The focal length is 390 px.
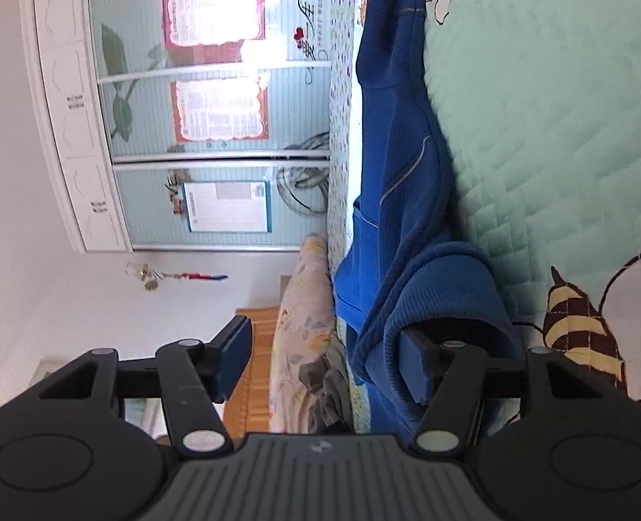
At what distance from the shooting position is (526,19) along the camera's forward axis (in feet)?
0.427

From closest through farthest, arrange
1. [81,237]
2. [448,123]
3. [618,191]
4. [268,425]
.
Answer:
[618,191] → [448,123] → [268,425] → [81,237]

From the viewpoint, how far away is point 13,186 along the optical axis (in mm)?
2029

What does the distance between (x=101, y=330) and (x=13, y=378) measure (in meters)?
0.711

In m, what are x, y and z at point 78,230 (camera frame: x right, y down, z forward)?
(-1.964, -0.211, 2.799)

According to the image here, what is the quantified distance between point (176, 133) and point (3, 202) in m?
1.293

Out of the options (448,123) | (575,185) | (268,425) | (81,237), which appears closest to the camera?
(575,185)

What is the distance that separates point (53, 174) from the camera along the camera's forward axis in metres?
2.465

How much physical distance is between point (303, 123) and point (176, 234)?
1283mm

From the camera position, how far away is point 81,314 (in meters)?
2.367

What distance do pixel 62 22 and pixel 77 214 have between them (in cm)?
149.8

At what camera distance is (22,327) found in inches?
84.13

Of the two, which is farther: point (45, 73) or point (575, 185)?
point (45, 73)

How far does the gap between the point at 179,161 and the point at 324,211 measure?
1.083 metres

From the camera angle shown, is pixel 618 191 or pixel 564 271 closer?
pixel 618 191

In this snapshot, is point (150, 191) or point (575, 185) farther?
point (150, 191)

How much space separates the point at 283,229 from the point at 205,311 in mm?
843

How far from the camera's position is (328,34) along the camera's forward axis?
2.088 meters

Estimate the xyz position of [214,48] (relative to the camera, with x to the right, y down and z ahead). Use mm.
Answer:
(-648, -1271, 2112)

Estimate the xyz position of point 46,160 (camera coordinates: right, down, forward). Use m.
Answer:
(-2.043, -0.701, 2.386)

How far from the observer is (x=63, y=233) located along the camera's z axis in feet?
8.937

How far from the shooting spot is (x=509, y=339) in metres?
0.152

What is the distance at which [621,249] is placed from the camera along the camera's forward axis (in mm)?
99
